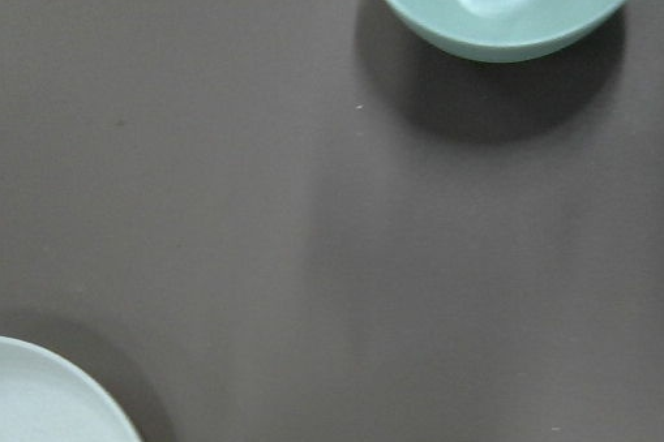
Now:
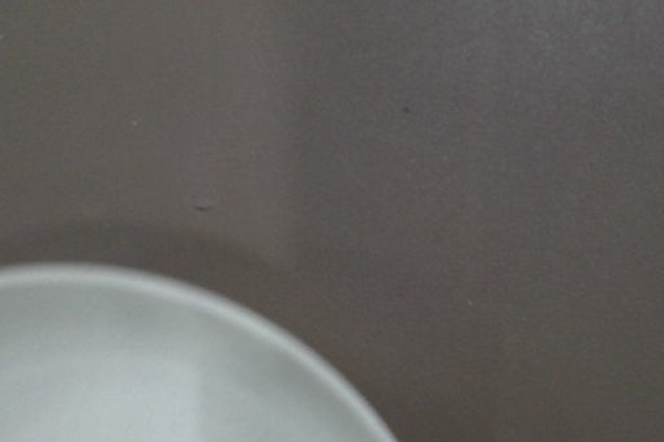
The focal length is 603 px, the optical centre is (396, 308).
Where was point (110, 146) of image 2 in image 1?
[32, 259]
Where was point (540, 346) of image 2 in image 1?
[238, 366]
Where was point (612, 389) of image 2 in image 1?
[273, 389]
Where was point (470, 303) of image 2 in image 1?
[205, 343]
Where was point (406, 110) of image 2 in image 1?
[177, 245]
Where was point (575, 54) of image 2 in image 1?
[257, 221]
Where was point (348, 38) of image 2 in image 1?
[151, 210]
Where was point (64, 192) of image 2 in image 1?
[8, 281]
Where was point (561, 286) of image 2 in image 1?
[249, 335]
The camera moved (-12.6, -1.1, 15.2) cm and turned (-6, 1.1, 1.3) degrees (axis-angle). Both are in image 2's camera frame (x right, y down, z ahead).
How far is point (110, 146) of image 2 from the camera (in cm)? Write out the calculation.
Match in image 1: (32, 259)
Lens distortion: small
With the camera's turn undone = (32, 259) rotated by (6, -1.1, -1.3) degrees = (9, 202)
Disparity in x = 9 - 110 = -101 px
Pixels from centre = 9 - 396 = -387 px
Depth = (focal length × move right - pixels from centre × move ahead) / disparity = (603 × (-12.6) - (-387) × 15.2) / (-101) = (-7597.8 - (-5882.4)) / (-101) = -1715.4 / (-101) = 17.0 cm
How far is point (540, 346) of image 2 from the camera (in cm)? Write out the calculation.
Match in image 1: (238, 366)
Lens distortion: small
With the camera's turn undone = (238, 366) rotated by (6, -1.1, -1.3) degrees = (227, 307)
Disparity in x = 227 - 540 = -313 px
Pixels from centre = 227 - 396 = -169 px
Depth = (focal length × move right - pixels from centre × move ahead) / disparity = (603 × (-12.6) - (-169) × 15.2) / (-313) = (-7597.8 - (-2568.8)) / (-313) = -5029 / (-313) = 16.1 cm
